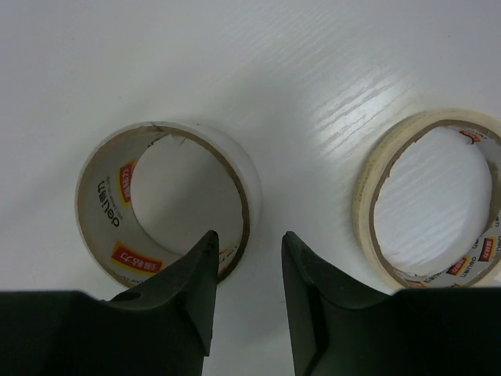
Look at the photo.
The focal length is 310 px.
**Is it accurate to tell a viewer of this photo that the white roll at (113, 235) sits on the left side of the tan tape roll at (479, 265)?**
yes

**Which vertical edge of the frame is not the closest one to the white roll at (113, 235), left or right?**
right

**Swinging the camera to the left, is the tan tape roll at (479, 265) lost from view later or earlier than the middle of the current shot?**
earlier

